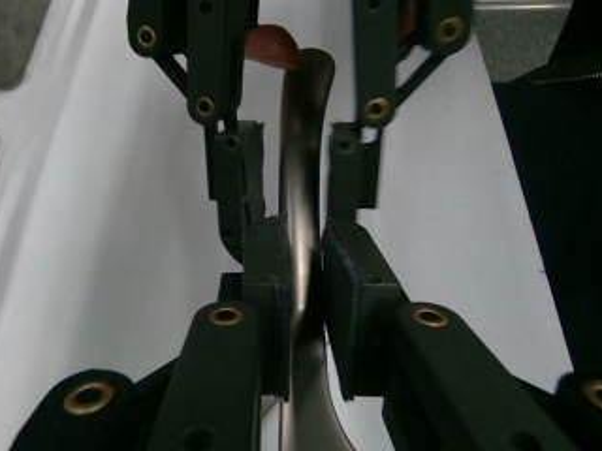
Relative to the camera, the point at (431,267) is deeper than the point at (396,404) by 4.4 inches.
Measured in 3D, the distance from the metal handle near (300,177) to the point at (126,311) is 4.3 inches.
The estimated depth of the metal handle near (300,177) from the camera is 4.2 inches.
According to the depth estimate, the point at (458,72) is 9.0 inches from the camera.
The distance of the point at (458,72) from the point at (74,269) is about 8.7 inches.
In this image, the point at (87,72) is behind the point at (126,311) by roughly 2.2 inches.
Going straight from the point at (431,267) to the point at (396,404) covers 4.7 inches.
